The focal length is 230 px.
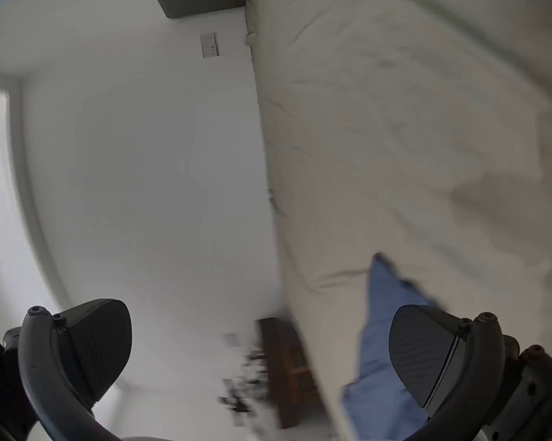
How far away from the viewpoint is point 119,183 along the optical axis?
1202mm

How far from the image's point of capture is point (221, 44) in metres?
1.08

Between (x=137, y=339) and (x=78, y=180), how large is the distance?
54.31 inches

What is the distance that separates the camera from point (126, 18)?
849 mm

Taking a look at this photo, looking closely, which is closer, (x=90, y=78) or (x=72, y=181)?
(x=90, y=78)

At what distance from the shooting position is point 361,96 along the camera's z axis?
1.069 feet

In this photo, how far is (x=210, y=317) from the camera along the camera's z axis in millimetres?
1643

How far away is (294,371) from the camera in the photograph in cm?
124.9

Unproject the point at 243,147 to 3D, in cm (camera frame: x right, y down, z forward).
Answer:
(-19.3, -43.8, 131.9)

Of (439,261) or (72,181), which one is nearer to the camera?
(439,261)

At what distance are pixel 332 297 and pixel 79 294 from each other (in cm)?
192.4

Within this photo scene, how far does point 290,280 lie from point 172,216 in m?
0.83

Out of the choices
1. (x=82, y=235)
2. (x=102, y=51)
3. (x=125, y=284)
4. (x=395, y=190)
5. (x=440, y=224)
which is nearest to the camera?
(x=440, y=224)

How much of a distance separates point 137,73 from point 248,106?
2.456 ft

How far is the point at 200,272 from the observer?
1.51 meters

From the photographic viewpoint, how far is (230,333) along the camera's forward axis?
5.689 ft

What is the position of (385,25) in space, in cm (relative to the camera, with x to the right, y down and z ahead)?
(15.8, -25.8, 21.0)

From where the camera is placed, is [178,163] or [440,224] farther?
[178,163]

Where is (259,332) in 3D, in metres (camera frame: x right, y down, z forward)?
(-0.116, 0.853, 1.602)

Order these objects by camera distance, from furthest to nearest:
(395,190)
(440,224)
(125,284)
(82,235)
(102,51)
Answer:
1. (125,284)
2. (82,235)
3. (102,51)
4. (395,190)
5. (440,224)

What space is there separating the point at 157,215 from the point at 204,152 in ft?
1.65

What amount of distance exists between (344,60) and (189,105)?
111.9 centimetres

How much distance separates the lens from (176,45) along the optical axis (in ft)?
3.34
